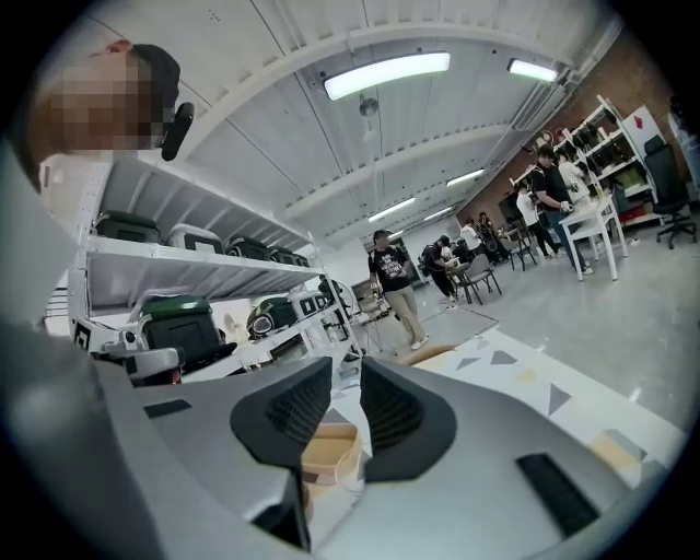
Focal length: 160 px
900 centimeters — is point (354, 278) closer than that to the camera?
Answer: Yes.
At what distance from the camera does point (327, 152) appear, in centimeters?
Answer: 190.5 centimeters.
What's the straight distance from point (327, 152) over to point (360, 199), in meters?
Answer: 1.537 meters.
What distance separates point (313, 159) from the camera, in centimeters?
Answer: 192.0 centimeters.
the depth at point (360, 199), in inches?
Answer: 132.1 inches.
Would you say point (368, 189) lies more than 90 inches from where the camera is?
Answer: Yes.
